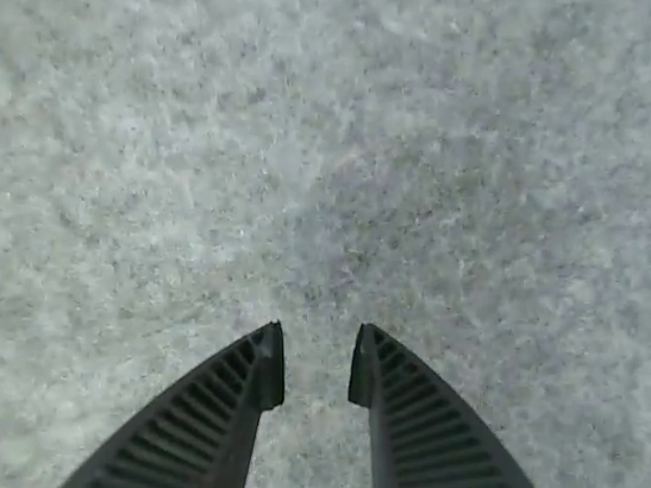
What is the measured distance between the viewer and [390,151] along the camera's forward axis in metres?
0.16

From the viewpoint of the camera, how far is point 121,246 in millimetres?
165

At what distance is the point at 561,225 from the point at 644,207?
24 millimetres

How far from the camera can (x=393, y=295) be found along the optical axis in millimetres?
161

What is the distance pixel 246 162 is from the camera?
16.4 centimetres

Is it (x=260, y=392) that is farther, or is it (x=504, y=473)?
(x=260, y=392)

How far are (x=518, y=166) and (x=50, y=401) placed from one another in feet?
0.52

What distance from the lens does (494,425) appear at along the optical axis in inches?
6.31

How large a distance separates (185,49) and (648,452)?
7.12 inches

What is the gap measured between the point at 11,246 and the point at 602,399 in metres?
0.18

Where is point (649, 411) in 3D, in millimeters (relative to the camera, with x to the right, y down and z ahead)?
(93, 48, 158)

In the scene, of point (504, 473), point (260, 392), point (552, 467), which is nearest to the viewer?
point (504, 473)

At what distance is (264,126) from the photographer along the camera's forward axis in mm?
164

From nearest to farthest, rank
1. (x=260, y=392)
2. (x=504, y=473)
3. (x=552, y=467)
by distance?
(x=504, y=473)
(x=260, y=392)
(x=552, y=467)

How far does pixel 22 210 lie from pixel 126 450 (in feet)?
0.36

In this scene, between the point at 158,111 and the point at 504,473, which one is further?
the point at 158,111

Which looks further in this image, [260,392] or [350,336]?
[350,336]

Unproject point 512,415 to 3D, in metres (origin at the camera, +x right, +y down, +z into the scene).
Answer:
(0.054, 0.050, 0.160)

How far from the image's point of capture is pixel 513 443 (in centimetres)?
16.0

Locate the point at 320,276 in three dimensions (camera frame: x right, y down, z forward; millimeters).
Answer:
(-1, 10, 162)

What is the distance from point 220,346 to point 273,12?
0.10 m

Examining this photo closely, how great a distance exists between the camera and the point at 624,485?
0.16m

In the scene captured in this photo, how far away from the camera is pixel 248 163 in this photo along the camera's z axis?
164 mm
